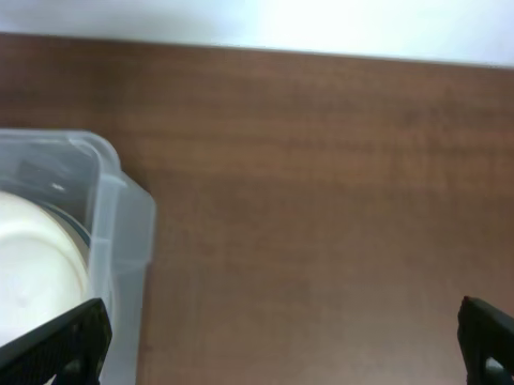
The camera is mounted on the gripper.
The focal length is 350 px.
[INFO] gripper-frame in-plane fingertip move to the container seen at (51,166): left by 179 mm, down by 24 mm
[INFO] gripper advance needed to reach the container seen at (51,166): 183 mm
